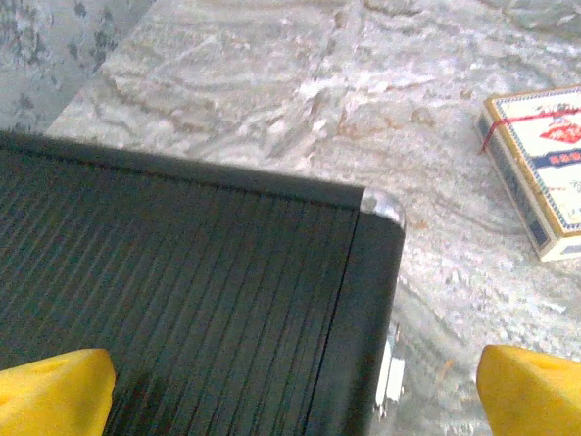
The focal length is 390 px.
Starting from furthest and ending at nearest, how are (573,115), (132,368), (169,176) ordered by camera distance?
1. (573,115)
2. (169,176)
3. (132,368)

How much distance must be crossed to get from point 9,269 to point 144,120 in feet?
0.501

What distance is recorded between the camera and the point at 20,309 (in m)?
0.114

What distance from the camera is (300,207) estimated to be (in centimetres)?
12.2

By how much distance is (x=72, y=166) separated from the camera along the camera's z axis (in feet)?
0.473

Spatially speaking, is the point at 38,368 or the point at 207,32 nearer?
the point at 38,368

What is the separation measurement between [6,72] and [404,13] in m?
0.287

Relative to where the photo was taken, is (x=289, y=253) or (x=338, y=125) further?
(x=338, y=125)

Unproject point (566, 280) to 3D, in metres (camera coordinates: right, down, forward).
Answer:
(0.123, 0.028, 0.170)

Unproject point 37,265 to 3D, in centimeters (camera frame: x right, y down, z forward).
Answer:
(-8.2, 1.5, 12.2)

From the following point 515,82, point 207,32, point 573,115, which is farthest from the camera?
point 207,32

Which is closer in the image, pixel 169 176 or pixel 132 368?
pixel 132 368

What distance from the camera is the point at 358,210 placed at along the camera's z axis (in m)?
0.117

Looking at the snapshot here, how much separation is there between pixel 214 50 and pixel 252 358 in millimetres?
250

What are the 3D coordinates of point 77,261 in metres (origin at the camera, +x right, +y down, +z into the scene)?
(-0.068, 0.014, 0.121)

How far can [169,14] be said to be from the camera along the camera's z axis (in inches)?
12.53

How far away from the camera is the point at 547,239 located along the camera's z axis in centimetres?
16.9

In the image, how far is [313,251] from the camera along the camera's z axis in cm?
11.3

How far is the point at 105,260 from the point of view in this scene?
0.120 m

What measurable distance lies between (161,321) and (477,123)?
0.197m

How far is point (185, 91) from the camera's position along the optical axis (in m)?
0.263

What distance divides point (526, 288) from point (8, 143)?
0.230 meters

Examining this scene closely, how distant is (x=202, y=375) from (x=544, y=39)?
0.972ft
